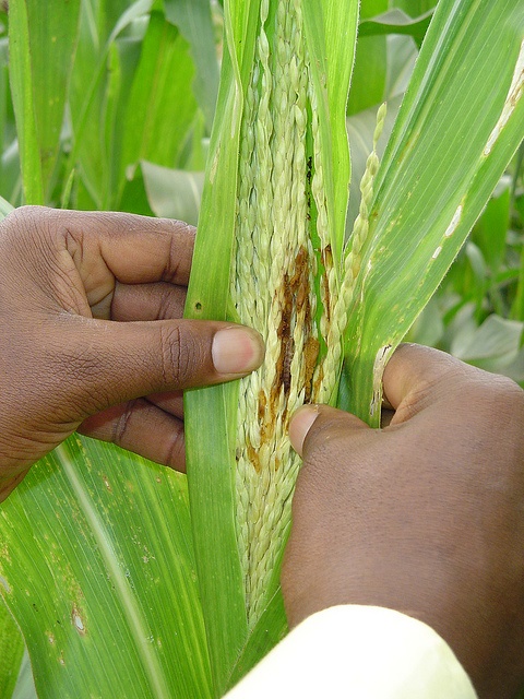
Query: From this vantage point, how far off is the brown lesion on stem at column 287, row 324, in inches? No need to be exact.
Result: 16 in.
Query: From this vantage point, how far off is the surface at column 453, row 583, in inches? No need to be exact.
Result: 14 in.
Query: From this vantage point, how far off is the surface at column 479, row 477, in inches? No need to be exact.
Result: 14 in.
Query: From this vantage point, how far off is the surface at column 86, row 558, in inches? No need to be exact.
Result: 18 in.
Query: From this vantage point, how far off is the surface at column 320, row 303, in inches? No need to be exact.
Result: 16 in.
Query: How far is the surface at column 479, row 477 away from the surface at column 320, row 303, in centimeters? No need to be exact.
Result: 9 cm.
